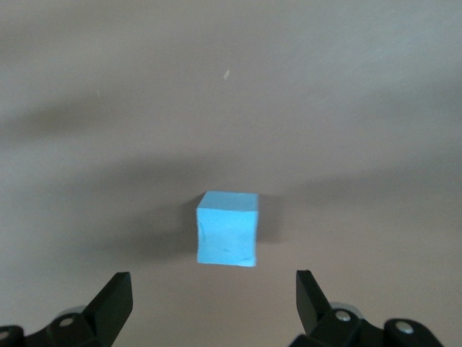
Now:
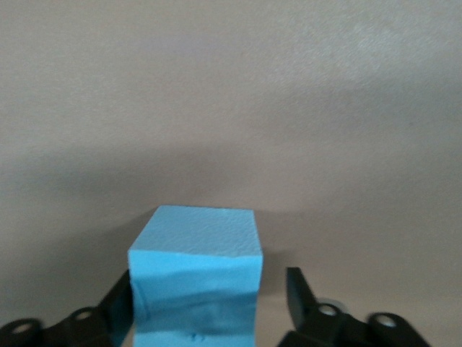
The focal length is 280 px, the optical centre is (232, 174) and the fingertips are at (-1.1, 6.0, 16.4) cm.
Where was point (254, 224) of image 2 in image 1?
[257, 200]
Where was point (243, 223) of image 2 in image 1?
[251, 199]
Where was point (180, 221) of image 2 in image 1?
[218, 197]
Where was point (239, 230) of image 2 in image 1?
[248, 202]
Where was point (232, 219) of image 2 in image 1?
[245, 197]
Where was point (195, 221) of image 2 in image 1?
[227, 198]
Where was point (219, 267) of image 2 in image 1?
[237, 215]
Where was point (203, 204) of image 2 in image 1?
[230, 190]
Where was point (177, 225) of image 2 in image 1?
[217, 199]
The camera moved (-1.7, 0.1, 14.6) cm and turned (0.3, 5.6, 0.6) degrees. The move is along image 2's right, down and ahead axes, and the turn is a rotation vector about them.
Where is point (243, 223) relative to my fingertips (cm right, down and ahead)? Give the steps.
Match in image 1: (251, 199)
Lens distortion: small
Without the rotation = (251, 199) rotated by (-0.3, -5.6, -0.6) degrees = (224, 200)
Disparity in y = 200 - 223 = -23 px
Pixels from centre = 200 - 174 = 26 px
Depth = (focal length * move down - pixels from centre * move ahead) / disparity = (280 * 0.1 - 26 * 14.6) / (-23) = (28 - 379.6) / (-23) = -351.6 / (-23) = 15.3 cm
Right of the camera = (x - centre x) * depth / focal length = (243 - 232) * 15.3 / 280 = 0.6 cm
Down from the camera = (y - centre y) * depth / focal length = (223 - 174) * 15.3 / 280 = 2.7 cm
From the fingertips = (right, down, depth) - fingertips = (0.6, 2.7, 15.3) - (-1.1, 6.0, 16.4) = (1.7, -3.3, -1.1) cm
Between the fingers? no
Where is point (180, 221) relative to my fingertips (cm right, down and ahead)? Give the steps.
Match in image 1: (218, 197)
Lens distortion: small
Without the rotation = (218, 197) rotated by (-0.3, -5.6, -0.6) degrees = (191, 199)
Disparity in y = 199 - 221 = -22 px
Pixels from centre = 199 - 174 = 25 px
Depth = (focal length * move down - pixels from centre * move ahead) / disparity = (280 * 0.1 - 25 * 14.6) / (-22) = (28 - 365) / (-22) = -337 / (-22) = 15.3 cm
Right of the camera = (x - centre x) * depth / focal length = (180 - 232) * 15.3 / 280 = -2.8 cm
Down from the camera = (y - centre y) * depth / focal length = (221 - 174) * 15.3 / 280 = 2.6 cm
From the fingertips = (right, down, depth) - fingertips = (-2.8, 2.6, 15.3) - (-1.1, 6.0, 16.4) = (-1.7, -3.4, -1.1) cm
Between the fingers? no
